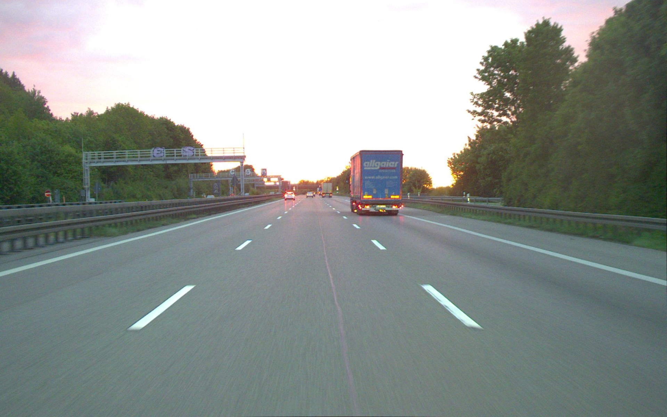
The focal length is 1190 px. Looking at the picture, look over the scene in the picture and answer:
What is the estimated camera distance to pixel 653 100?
46096mm

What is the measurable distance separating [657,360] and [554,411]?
2797mm

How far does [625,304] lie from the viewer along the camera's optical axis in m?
16.3

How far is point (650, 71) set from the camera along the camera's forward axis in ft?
142

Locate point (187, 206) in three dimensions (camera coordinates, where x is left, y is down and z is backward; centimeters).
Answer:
(810, 12, -6689)

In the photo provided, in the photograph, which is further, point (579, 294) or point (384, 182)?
point (384, 182)

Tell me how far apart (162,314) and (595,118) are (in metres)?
41.5

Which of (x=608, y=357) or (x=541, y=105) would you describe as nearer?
(x=608, y=357)

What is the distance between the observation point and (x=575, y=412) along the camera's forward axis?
844 cm

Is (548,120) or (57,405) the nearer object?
(57,405)

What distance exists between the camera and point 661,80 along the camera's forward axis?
44551 mm

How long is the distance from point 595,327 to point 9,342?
6.55 meters

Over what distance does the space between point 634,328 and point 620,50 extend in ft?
131

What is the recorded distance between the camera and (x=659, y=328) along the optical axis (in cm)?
1358

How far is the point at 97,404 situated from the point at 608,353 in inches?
203

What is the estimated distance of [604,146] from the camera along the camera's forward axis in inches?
2190

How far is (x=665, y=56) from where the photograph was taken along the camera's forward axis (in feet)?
146

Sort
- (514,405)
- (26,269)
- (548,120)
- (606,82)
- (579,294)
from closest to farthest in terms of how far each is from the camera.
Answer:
1. (514,405)
2. (579,294)
3. (26,269)
4. (606,82)
5. (548,120)

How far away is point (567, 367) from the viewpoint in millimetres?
10569

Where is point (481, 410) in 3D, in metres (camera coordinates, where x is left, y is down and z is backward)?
(-1.08, 1.47, -8.53)

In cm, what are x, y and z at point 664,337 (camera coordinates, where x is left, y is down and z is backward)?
(-354, 141, -1265)

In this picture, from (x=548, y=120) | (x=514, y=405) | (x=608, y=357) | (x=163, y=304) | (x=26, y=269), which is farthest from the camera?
(x=548, y=120)

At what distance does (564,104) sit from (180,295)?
55467 millimetres
